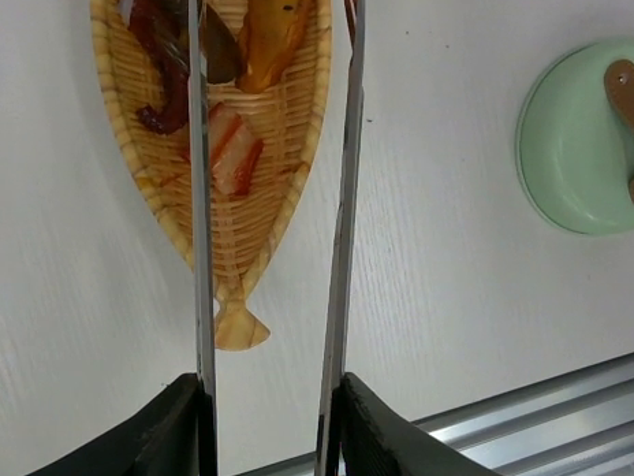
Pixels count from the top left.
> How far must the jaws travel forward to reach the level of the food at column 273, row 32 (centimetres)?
roughly 17.5cm
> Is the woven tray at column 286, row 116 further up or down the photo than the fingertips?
up
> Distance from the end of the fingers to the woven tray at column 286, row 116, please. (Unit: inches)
roughly 6.4in
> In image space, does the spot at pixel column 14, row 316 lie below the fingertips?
no
